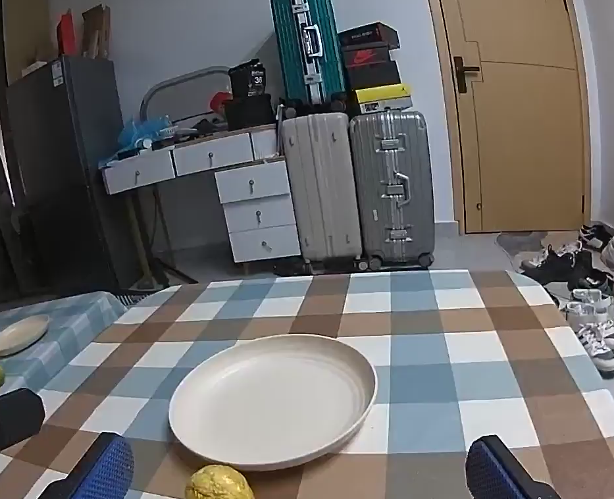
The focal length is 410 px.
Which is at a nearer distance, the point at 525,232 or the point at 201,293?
the point at 201,293

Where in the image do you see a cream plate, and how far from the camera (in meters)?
(273, 401), 0.371 meters

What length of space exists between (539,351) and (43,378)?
928 millimetres

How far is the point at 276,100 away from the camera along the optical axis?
1.95 meters

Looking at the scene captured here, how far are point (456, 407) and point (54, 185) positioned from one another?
2336mm

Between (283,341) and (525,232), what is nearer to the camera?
(283,341)

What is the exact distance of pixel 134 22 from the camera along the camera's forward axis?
216.1 centimetres

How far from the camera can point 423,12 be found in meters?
2.03

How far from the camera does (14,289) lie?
2.31 meters

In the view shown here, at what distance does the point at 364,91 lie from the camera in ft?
6.07

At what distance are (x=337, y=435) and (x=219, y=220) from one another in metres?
2.20

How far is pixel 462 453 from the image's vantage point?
272mm

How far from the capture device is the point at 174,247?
8.130 ft

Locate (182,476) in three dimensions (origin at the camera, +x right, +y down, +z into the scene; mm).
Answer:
(-105, 186, 286)

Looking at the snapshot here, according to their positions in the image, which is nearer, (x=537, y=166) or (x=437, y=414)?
(x=437, y=414)

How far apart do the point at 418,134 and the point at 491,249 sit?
821 mm

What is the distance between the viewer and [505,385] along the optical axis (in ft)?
1.13

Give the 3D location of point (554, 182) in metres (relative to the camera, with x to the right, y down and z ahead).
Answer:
(1.575, -0.501, 2.234)
